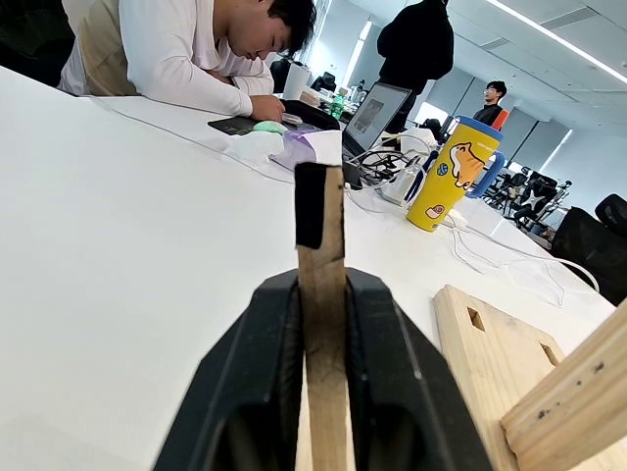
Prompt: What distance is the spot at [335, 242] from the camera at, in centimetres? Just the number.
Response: 7.4

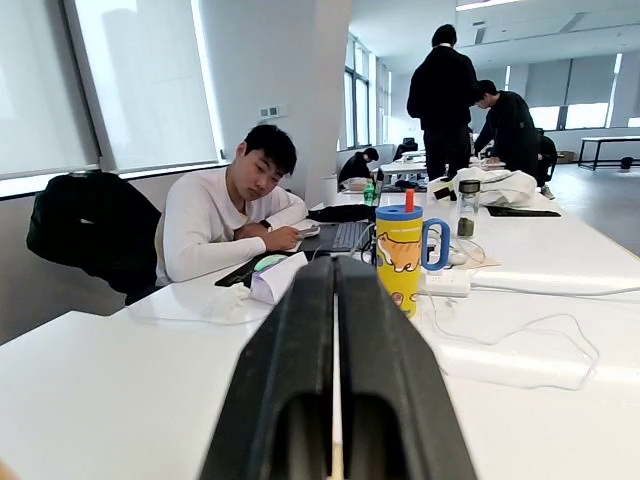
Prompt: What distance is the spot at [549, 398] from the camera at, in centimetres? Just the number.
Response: 38.2

